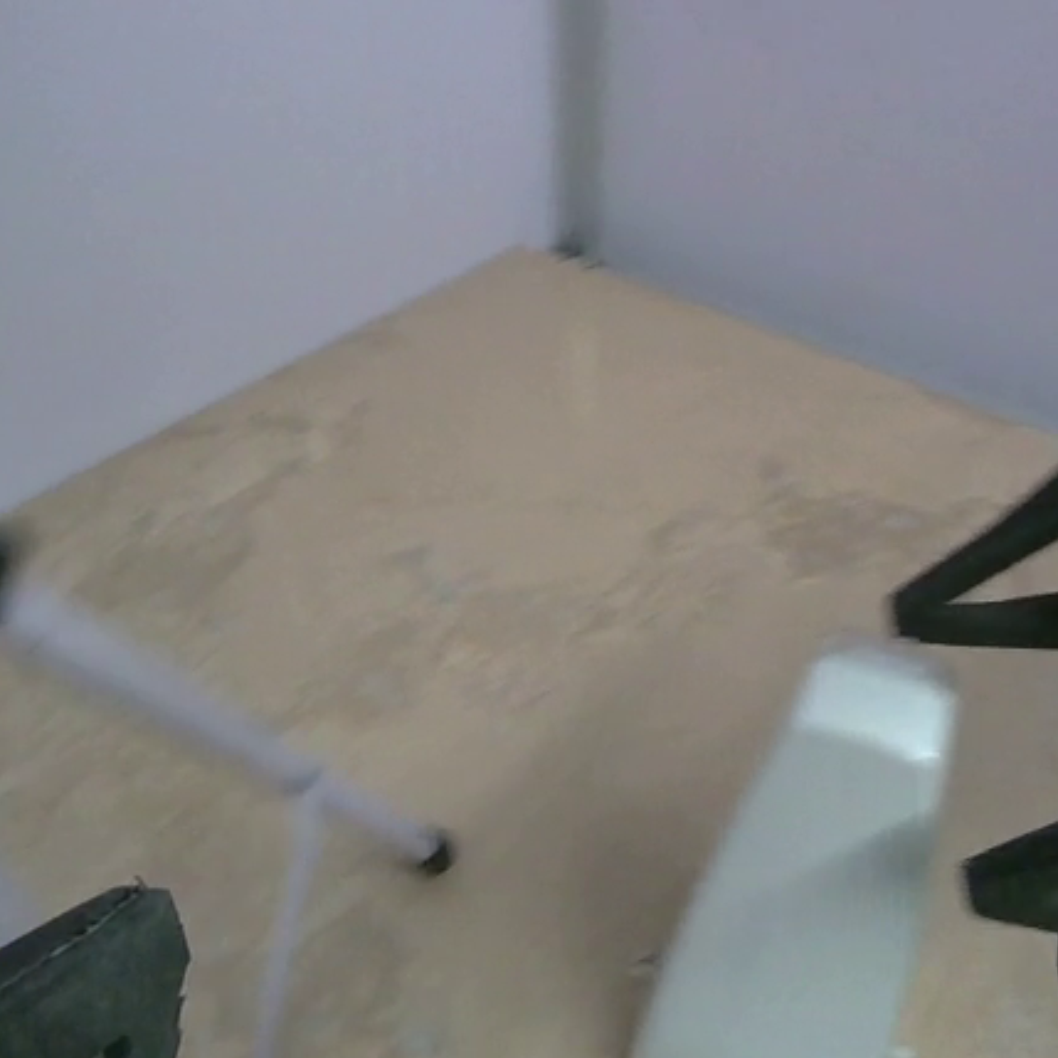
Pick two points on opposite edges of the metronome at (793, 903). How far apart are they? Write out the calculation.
Real span ≈ 6.0 cm
Edge pixels: (704, 874), (915, 944)
Apparent span = √((915 - 704)² + (944 - 874)²) = 222 px
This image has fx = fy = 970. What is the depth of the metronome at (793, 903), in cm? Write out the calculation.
Distance = focal length · real span / apparent span = 970 · 6.0 / 222 = 26.2 cm
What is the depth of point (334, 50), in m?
0.64
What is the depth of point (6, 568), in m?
0.14
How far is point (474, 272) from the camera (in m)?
0.84
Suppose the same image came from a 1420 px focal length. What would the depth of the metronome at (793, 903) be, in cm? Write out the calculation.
Distance = focal length · real span / apparent span = 1420 · 6.0 / 222 = 38.4 cm
